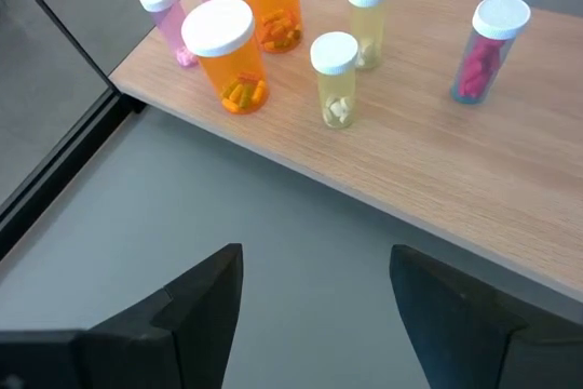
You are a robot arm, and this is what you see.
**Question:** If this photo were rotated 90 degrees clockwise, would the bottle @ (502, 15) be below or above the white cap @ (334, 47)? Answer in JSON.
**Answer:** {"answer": "below"}

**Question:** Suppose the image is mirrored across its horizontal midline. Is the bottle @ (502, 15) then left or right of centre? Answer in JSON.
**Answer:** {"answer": "right"}

